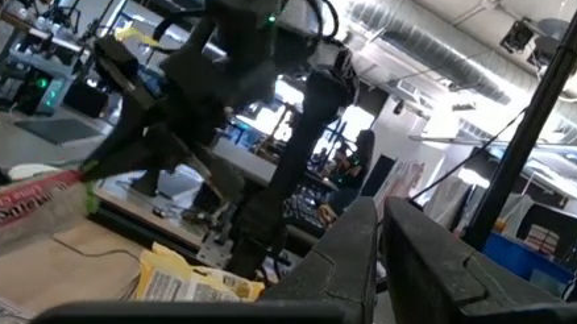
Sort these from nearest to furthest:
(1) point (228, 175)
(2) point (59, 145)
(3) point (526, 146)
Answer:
(1) point (228, 175), (3) point (526, 146), (2) point (59, 145)

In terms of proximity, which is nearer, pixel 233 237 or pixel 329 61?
pixel 329 61

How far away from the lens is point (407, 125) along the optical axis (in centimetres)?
514.1

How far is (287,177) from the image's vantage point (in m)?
0.744

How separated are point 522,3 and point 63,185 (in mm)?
4044

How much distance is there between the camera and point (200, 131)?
1.289 ft

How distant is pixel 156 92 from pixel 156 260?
0.488ft

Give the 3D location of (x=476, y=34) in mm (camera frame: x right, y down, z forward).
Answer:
(2030, -1378, 4352)

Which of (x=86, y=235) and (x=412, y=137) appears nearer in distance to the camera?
(x=86, y=235)

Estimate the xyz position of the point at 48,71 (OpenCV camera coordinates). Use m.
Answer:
(-2.414, -0.921, 4.599)

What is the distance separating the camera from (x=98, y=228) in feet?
2.413

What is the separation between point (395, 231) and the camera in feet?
0.294

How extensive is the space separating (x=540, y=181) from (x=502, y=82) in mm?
1461

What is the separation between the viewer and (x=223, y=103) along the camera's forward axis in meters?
0.386

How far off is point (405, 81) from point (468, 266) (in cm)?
545.9

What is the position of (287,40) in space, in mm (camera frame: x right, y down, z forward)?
(0, -125, 436)

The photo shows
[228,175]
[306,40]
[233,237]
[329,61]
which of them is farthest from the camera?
[233,237]

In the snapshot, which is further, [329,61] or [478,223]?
[478,223]

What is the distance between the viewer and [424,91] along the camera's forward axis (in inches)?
202.89

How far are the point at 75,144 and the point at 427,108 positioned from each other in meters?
3.863

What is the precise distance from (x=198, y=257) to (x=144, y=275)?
0.389 meters

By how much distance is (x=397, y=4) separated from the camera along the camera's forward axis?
14.467 feet

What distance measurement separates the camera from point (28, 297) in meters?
0.479
